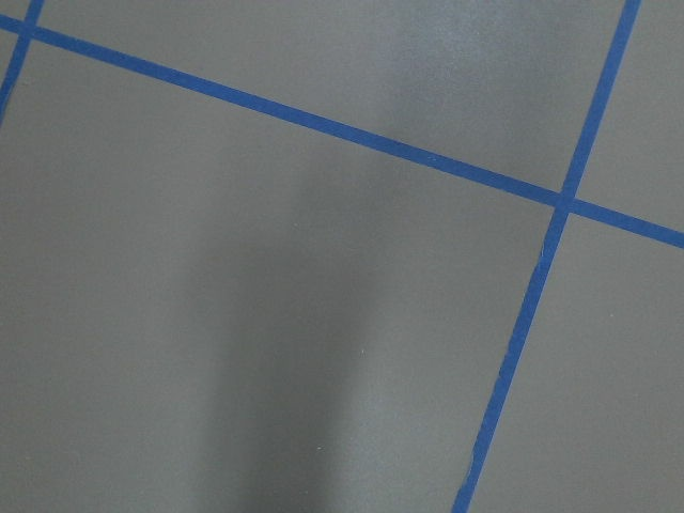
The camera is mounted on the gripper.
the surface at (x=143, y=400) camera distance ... 14.2 in.
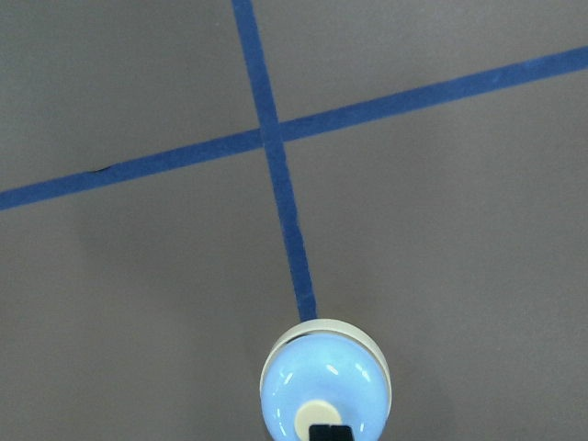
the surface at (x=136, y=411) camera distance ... 9.7 in.
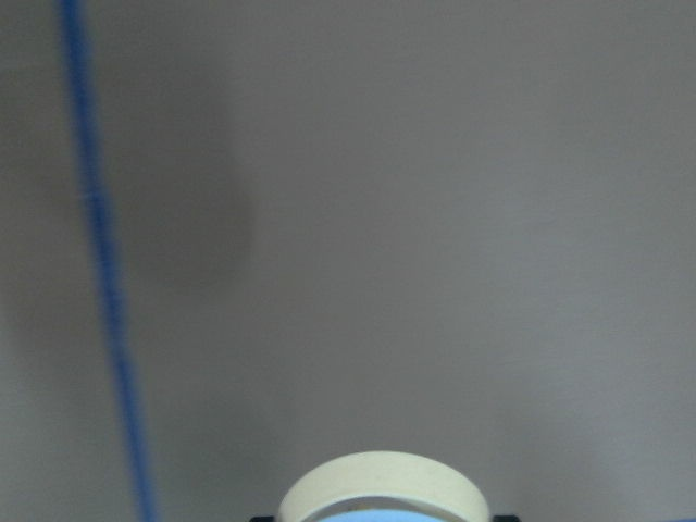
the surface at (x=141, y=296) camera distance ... 10.6 in.
